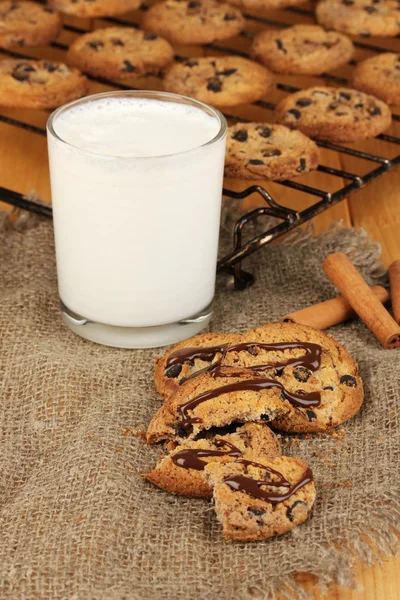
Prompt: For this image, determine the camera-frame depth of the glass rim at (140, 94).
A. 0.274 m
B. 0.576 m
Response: B.

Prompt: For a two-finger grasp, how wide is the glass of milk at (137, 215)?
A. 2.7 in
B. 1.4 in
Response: A.

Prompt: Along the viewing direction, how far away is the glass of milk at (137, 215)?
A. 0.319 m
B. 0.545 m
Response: B.

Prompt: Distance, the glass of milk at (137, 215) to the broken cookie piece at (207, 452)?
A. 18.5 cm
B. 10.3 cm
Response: B.

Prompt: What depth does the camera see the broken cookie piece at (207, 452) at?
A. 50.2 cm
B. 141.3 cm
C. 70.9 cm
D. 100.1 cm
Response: A.

